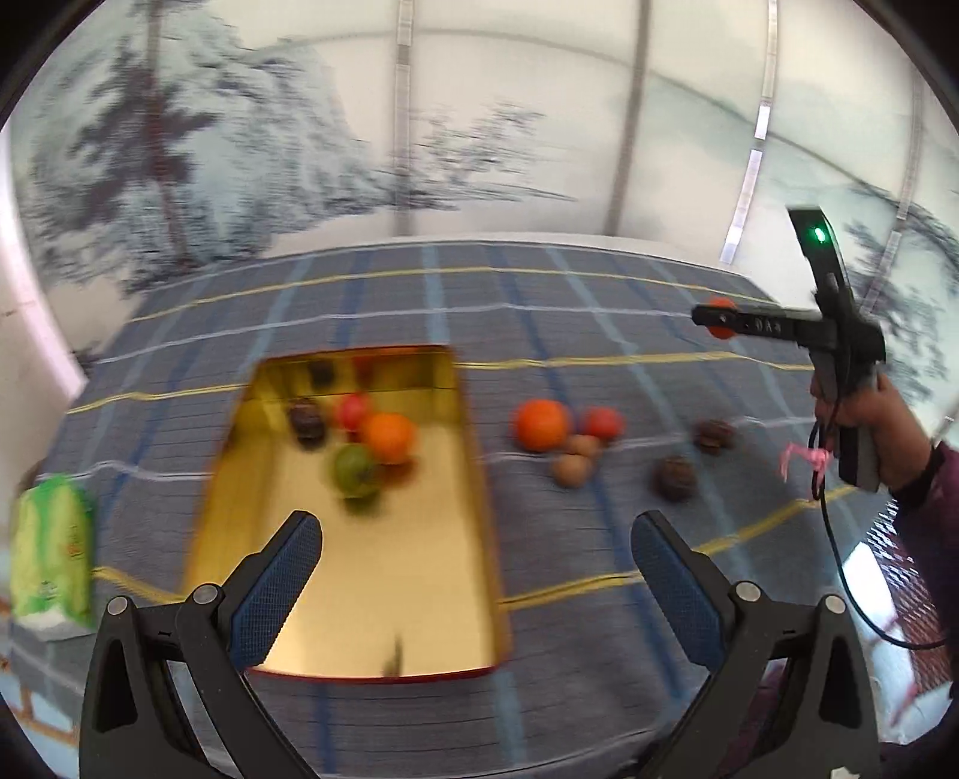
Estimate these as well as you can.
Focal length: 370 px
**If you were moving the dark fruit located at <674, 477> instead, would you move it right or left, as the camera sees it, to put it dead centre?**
left

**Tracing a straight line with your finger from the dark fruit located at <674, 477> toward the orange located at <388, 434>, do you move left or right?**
left

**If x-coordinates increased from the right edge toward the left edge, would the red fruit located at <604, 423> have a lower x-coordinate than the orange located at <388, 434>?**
yes

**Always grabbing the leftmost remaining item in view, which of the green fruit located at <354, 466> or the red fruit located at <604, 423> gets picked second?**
the red fruit

